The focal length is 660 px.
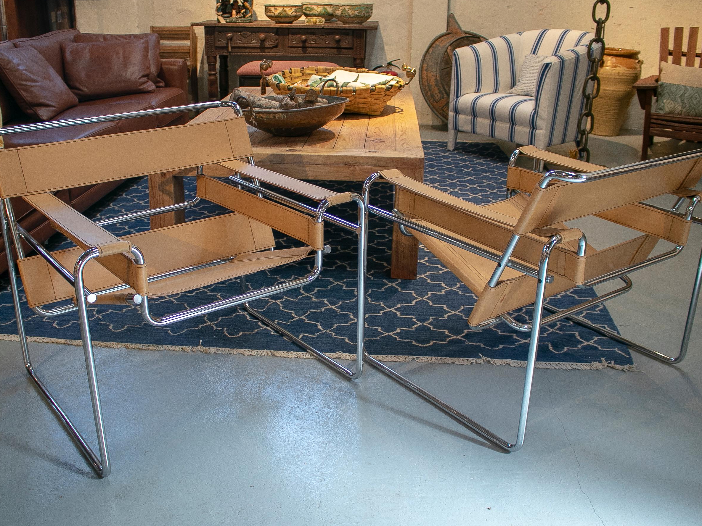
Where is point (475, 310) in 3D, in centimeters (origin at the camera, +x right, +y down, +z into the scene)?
(29, 11, 152)

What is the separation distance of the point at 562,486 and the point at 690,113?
143 inches

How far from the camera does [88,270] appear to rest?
1759mm

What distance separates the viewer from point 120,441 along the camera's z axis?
1669 millimetres

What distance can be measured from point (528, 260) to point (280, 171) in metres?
1.16

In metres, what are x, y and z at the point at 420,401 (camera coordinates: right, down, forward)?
(0.20, 0.39, 1.86)

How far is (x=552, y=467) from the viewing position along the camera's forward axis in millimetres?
1599

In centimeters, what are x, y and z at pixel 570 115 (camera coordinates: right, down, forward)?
(145, -98, 438)

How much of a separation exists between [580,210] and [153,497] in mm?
1161

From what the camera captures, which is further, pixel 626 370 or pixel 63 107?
pixel 63 107

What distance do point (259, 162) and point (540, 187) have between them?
1.35 meters

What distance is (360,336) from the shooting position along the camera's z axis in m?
1.88

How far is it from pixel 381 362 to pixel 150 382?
694 mm

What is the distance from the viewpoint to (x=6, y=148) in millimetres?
1734

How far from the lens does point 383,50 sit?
577 centimetres

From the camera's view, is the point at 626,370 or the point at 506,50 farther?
the point at 506,50

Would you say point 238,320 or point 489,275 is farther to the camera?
point 238,320

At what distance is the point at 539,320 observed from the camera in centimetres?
153

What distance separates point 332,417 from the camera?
1.78 m

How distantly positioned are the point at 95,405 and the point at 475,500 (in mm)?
884

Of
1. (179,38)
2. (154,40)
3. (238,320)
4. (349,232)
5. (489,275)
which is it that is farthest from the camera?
(179,38)

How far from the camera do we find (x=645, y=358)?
2.09m

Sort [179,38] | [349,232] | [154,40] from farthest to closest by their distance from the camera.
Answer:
1. [179,38]
2. [154,40]
3. [349,232]
